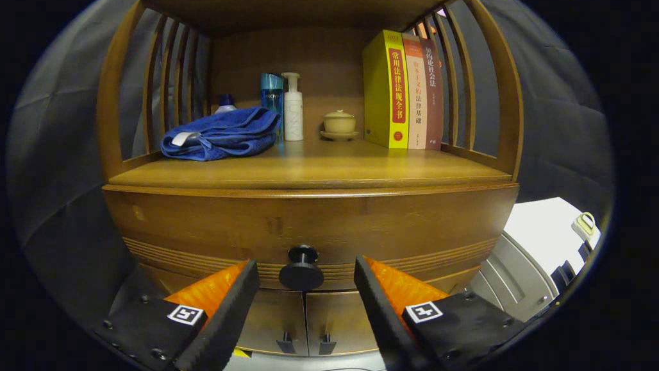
Estimate depth: the wooden cabinet at column 309, row 222.
(A) 0.330 m (B) 0.197 m

B

Depth to the blue towel at column 219, row 133, please.
(A) 0.146 m (B) 0.276 m

B

Find the distance between the surface at column 335, row 248 and the camera.
(A) 0.804 m (B) 0.514 m (C) 0.329 m (D) 0.210 m

D

From the camera's viewpoint, is the surface at column 356, row 36 closer in than the countertop at column 309, row 167?
(A) No (B) Yes

A

How far from the camera would you say the surface at column 162, row 241 is?
(A) 0.196 m (B) 0.122 m

A

Tell me the distance from the viewpoint to the surface at column 434, row 224.
(A) 0.068 m (B) 0.213 m (C) 0.120 m

B

What's the range from the camera to the surface at column 169, row 49?
(A) 0.161 m (B) 0.069 m (C) 0.106 m (D) 0.246 m

D

The surface at column 291, row 161 further away than the surface at column 325, row 102?
(A) No (B) Yes

A

